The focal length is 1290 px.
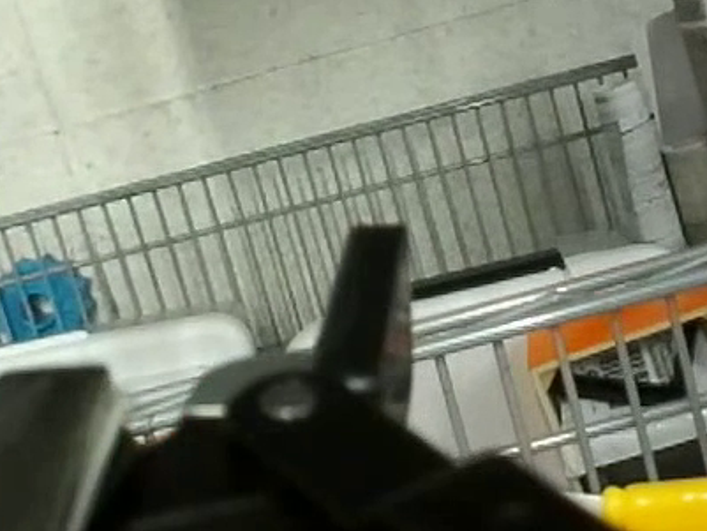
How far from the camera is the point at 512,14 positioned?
1.118 meters

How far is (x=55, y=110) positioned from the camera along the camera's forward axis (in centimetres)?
114.8

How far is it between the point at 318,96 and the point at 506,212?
19.6 cm

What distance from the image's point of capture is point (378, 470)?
110 millimetres

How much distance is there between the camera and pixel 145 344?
901mm

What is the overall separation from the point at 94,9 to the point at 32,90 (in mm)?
87

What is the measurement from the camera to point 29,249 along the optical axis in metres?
1.160

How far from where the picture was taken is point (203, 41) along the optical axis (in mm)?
1133

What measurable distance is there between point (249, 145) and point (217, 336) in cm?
29.5

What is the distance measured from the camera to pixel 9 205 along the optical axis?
1.165 meters

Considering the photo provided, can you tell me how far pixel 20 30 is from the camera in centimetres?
113.7

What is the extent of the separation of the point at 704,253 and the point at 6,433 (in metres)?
0.362

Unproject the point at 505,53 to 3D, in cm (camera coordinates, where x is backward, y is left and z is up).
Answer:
(-112.5, -13.3, 18.7)

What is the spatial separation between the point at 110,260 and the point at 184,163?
0.103 m

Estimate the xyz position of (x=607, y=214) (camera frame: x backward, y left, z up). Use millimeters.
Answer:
(-1079, -215, 43)

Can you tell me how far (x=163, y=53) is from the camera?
3.726 feet

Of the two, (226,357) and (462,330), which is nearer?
(462,330)

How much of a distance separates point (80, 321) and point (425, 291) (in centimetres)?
37.3

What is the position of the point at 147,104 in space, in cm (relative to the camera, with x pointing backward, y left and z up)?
(-114.5, 17.6, 14.0)
